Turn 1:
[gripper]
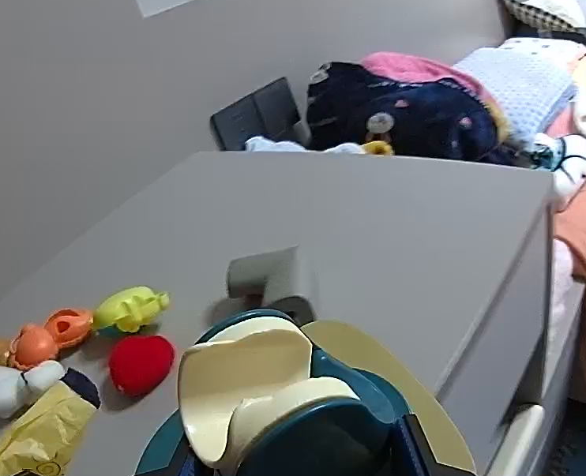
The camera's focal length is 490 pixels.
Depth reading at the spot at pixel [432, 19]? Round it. About 46 inches.
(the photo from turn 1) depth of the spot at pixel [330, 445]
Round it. Somewhere near 4 inches.
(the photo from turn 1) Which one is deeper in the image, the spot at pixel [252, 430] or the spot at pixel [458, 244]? The spot at pixel [458, 244] is the farther one.
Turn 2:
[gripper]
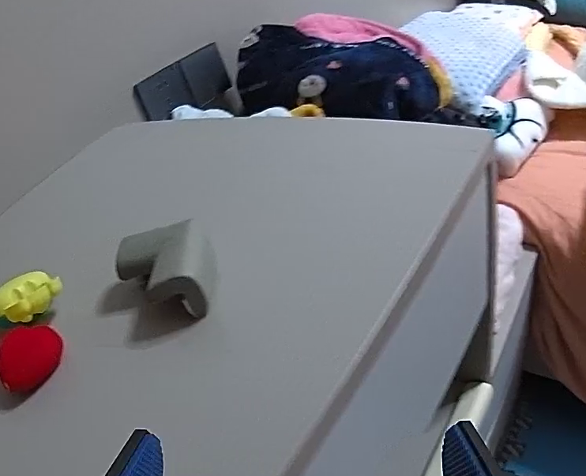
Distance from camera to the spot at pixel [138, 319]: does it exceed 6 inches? yes
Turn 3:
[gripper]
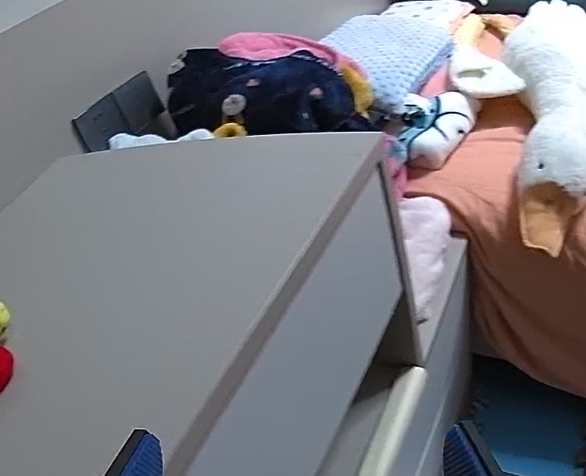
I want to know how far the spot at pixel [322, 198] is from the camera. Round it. Roughly 14 inches.
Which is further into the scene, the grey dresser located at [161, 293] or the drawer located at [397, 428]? The drawer is further away.
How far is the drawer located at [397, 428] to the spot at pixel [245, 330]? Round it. It comes to 13 inches.
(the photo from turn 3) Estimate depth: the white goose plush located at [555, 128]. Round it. About 28 inches from the camera.
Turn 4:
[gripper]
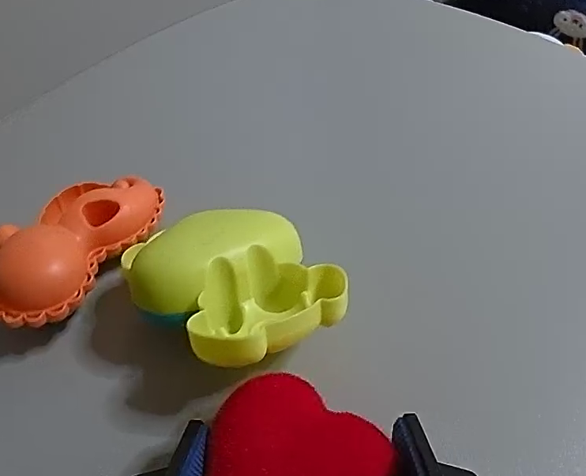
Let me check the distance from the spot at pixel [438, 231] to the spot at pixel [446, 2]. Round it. The distance is about 21 inches.
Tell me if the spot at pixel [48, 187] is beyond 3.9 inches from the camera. yes
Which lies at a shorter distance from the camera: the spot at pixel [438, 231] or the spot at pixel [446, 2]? The spot at pixel [438, 231], it seems.
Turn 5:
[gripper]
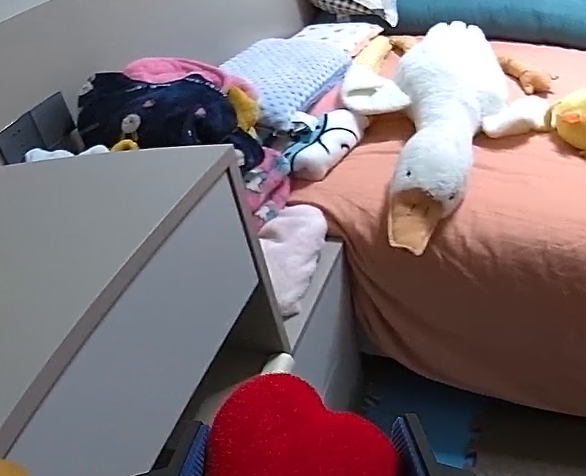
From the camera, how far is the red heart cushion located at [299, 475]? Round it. Depth: 4 inches.
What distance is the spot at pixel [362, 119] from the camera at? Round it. About 42 inches.
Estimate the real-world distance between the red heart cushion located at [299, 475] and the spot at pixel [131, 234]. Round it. Estimated: 13 inches.
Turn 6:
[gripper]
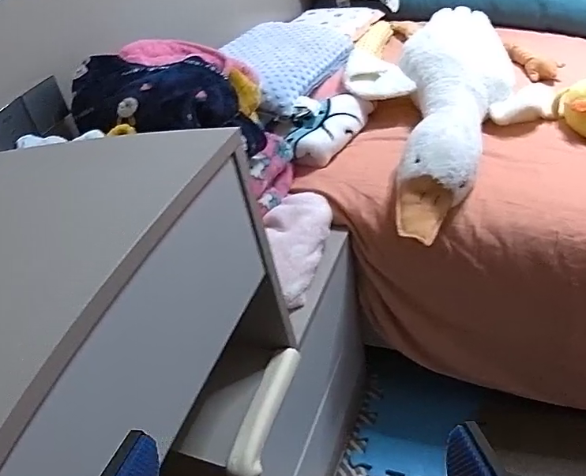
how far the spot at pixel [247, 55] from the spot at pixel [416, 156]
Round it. Around 19 inches.
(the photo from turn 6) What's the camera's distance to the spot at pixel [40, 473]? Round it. The camera is 10 inches from the spot at pixel [40, 473].
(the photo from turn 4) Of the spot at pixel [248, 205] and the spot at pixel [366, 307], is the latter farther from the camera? no
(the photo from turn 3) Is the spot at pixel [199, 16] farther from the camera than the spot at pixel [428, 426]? yes
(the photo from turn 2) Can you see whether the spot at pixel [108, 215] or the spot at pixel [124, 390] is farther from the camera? It's the spot at pixel [108, 215].
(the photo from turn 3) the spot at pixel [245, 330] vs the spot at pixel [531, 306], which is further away The spot at pixel [531, 306] is the more distant one.
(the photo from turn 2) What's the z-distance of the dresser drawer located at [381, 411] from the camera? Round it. 10 inches or so.
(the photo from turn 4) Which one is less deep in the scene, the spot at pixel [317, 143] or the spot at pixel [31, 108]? The spot at pixel [317, 143] is nearer the lens.
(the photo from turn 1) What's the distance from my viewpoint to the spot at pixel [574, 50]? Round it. The camera is 52 inches from the spot at pixel [574, 50].
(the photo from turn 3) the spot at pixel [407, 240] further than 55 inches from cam no
